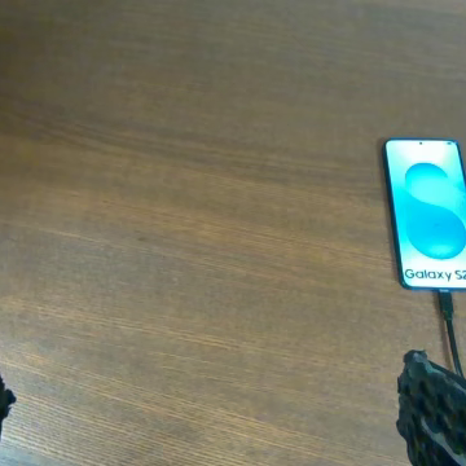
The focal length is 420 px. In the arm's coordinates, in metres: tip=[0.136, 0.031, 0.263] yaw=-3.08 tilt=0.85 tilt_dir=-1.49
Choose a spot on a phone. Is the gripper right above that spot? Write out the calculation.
Phone: at (432, 218)
Where the gripper would land: (210, 399)
Offset right in the image ≈ 0.212 m
Offset up in the image ≈ 0.163 m
Image right, in the arm's axes = (cos(yaw), sin(yaw)) = (cos(-3.08), sin(-3.08)) = (-0.998, -0.062)
Image up, in the arm's axes = (-sin(yaw), cos(yaw)) = (0.062, -0.998)
Move = offset right × image right + offset up × image up = 0.212 × (-0.998, -0.062) + 0.163 × (0.062, -0.998) = (-0.201, -0.176) m
Goal = tip + move = (0.136, 0.031) + (-0.201, -0.176) = (-0.065, -0.145) m
Distance to move = √((-0.201)² + (-0.176)²) = 0.267 m
Lined up (within 0.02 m)? 0.267 ≥ 0.02, so no
